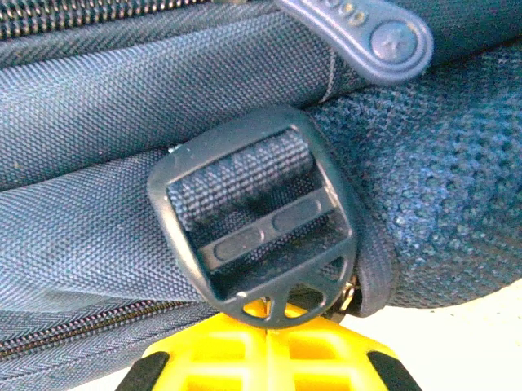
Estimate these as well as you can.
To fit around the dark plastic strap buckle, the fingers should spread 1.6 in.
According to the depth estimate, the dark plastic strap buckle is 2.6 in from the camera.
